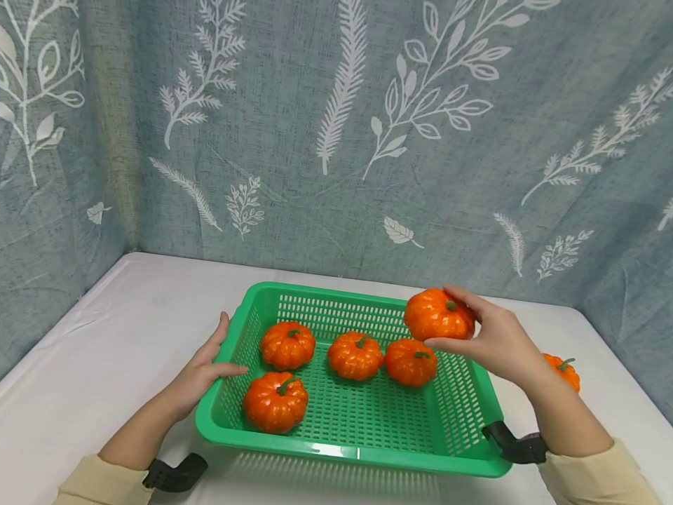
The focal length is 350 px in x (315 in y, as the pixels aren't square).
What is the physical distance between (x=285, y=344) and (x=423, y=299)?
21.6 centimetres

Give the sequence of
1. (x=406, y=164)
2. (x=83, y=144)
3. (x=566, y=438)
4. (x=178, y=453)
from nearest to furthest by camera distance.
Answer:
(x=566, y=438) < (x=178, y=453) < (x=83, y=144) < (x=406, y=164)

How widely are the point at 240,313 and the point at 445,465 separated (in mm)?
320

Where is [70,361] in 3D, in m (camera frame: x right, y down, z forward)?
(-0.374, 0.170, 0.481)

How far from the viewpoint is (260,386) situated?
0.448 metres

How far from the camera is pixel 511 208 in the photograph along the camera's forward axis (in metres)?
0.639

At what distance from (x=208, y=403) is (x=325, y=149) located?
16.81 inches

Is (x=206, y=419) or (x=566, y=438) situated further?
(x=206, y=419)

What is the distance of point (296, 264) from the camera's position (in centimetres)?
73.0

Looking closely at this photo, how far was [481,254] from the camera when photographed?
0.707 m

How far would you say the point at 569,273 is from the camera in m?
0.723

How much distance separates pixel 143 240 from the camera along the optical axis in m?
0.700

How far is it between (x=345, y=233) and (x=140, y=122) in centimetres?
40.8

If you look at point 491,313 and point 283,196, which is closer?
point 491,313

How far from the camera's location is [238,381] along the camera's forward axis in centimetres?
45.6

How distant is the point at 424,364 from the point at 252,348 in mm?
257

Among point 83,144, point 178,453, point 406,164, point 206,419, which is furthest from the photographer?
point 406,164

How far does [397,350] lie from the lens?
543 mm

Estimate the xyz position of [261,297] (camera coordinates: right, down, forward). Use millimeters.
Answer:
(-114, 75, 524)

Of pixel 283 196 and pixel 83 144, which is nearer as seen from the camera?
pixel 83 144

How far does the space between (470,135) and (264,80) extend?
331 mm

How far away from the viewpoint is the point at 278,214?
0.646m

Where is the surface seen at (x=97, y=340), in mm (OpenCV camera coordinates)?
(-364, 148, 520)
